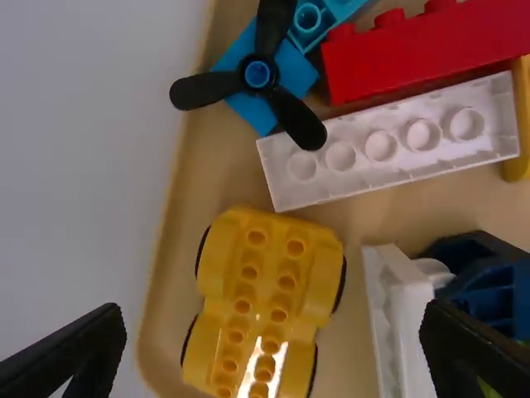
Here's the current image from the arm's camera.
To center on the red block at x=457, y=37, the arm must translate right.
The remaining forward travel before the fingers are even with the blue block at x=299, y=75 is 2.3 in.
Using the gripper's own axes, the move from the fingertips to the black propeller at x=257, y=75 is 0.2 in to the left, 2.5 in up and 2.2 in forward.
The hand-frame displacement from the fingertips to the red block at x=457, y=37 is 2.3 in to the right, 2.9 in up and 1.7 in forward.
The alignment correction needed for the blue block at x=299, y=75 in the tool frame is 0.4 in to the right and 2.4 in up.
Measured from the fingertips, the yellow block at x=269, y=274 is 1.7 in away.
